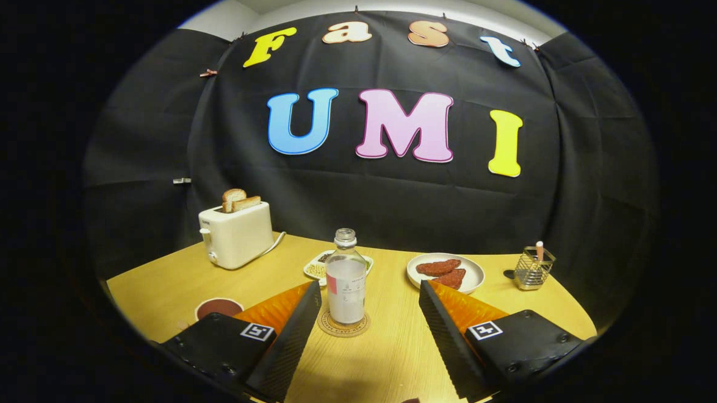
Q: Give me the range from the camera to the round cork coaster seen at 345,325.
A: I'd estimate 0.241 m.
Q: Which one is more in the foreground, the spot at pixel 354,345 or the spot at pixel 491,187?
A: The spot at pixel 354,345.
Q: Say the depth of the pale label seen at 345,277.
A: The camera is 0.223 m from the pale label seen at 345,277.
Q: Where along the depth axis is the spot at pixel 358,330, counting from the camera?
A: It's about 0.232 m away.
Q: What's the depth of the spot at pixel 232,270 in this frame?
A: Close to 0.408 m.
Q: 0.5 m — is the spot at pixel 423,342 closer than that to the camera? Reply YES or NO.
A: YES.
Q: Measured from the camera, is the spot at pixel 322,272 farther than the spot at pixel 363,164? Reply YES or NO.
A: NO.
Q: What distance separates the spot at pixel 232,270 from the round cork coaster seen at 345,325?
A: Best guess: 0.343 m.
